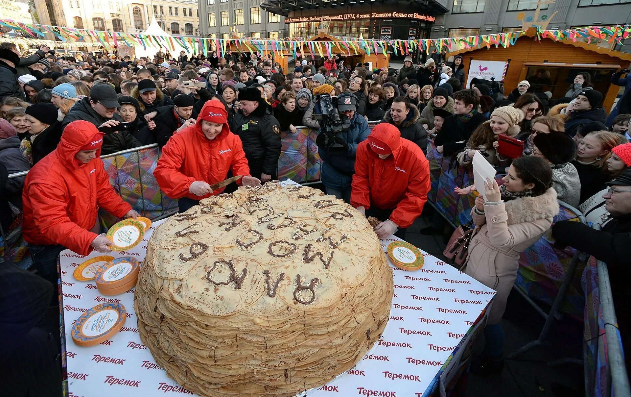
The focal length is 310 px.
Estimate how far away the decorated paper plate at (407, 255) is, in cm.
296.1
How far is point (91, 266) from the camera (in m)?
2.648
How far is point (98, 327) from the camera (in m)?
2.113
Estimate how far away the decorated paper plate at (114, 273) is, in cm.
252.1
